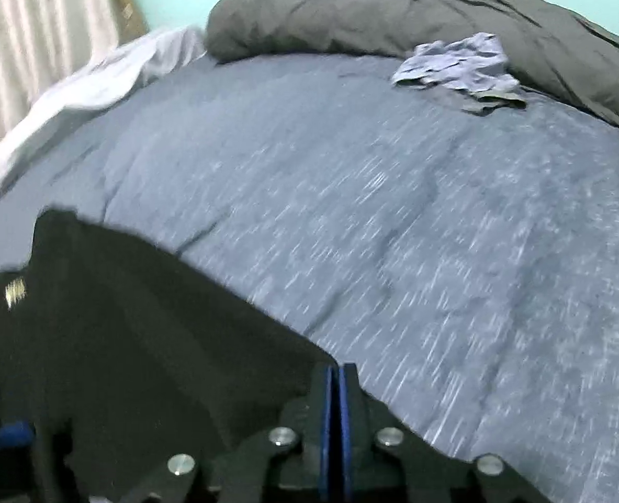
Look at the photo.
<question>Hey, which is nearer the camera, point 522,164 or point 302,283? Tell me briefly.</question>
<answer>Closer: point 302,283</answer>
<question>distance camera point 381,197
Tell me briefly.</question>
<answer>0.269 m, roughly.</answer>
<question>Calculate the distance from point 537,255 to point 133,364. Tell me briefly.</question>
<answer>The distance is about 0.297 m.</answer>
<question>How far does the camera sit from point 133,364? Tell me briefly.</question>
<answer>I'd estimate 0.177 m.</answer>
